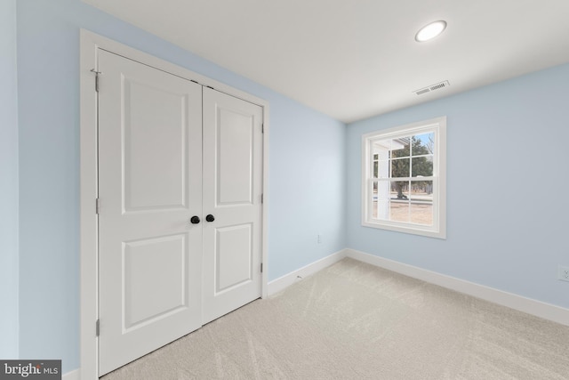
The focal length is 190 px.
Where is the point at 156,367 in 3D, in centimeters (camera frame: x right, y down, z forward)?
(-90, 125, 136)

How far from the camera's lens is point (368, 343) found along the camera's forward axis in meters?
1.58

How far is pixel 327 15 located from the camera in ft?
4.32

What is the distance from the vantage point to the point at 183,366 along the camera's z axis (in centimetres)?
138

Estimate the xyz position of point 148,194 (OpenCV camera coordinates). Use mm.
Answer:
(-1032, 34, 1476)

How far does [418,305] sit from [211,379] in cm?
210

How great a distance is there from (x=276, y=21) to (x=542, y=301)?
11.5 feet

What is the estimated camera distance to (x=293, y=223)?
263 cm

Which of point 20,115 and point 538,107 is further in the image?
point 538,107

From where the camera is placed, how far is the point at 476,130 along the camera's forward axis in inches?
89.8

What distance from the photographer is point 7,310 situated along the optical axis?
3.06 feet

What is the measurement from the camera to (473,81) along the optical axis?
6.95 ft

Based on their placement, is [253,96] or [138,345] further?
[253,96]

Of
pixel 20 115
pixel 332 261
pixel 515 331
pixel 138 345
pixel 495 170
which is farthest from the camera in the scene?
pixel 332 261

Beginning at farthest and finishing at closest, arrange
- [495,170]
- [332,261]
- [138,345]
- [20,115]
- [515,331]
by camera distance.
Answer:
[332,261]
[495,170]
[515,331]
[138,345]
[20,115]

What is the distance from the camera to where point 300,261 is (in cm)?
271

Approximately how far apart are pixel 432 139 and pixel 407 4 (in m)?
2.01

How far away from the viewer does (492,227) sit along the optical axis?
219 centimetres

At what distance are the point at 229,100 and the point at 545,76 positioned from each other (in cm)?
309

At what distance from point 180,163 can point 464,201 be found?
3182 millimetres

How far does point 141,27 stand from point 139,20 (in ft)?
0.23

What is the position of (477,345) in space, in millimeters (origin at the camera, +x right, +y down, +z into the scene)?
(1550, 1247, 1554)

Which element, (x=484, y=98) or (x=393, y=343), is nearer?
(x=393, y=343)
